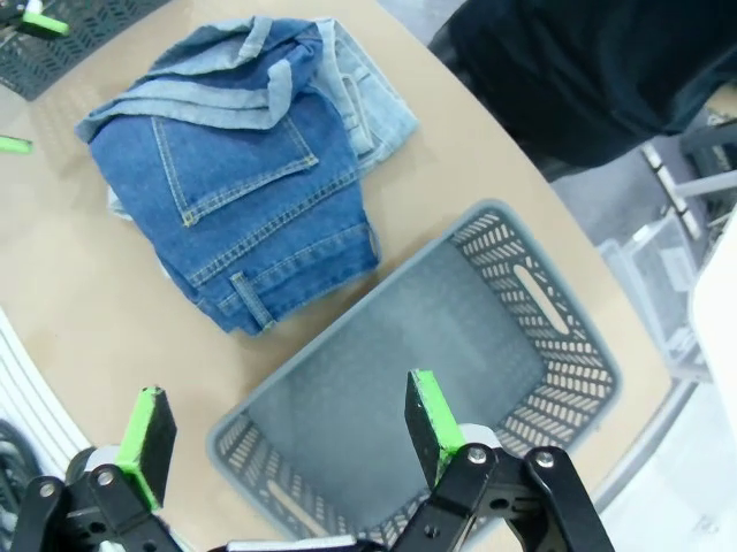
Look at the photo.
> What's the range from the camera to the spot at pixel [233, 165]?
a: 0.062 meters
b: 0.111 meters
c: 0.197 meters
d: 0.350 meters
d: 0.350 meters
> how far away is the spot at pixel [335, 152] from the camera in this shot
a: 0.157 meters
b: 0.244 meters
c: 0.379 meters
c: 0.379 meters
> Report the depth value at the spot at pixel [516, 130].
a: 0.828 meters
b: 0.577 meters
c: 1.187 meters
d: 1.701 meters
b: 0.577 meters
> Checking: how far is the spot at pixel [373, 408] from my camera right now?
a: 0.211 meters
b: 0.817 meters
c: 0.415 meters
c: 0.415 meters
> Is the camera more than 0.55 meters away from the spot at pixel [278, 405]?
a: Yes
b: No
b: No
